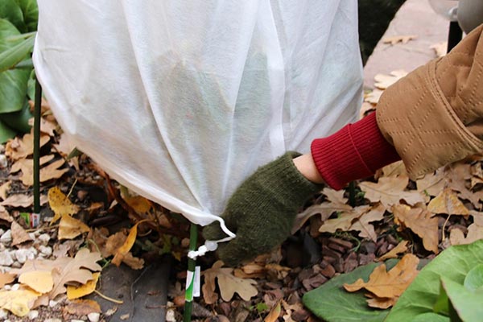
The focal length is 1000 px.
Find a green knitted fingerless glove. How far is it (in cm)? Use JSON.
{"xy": [262, 210], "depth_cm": 121.6}
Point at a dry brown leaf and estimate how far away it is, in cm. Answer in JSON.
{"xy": [389, 278], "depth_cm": 126.4}
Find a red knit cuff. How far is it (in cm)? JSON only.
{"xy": [352, 153], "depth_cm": 122.0}
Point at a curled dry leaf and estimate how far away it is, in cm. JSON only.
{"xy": [226, 284], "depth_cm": 134.1}
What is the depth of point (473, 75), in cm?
113.1
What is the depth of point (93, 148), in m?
1.23
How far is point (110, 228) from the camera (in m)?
1.45
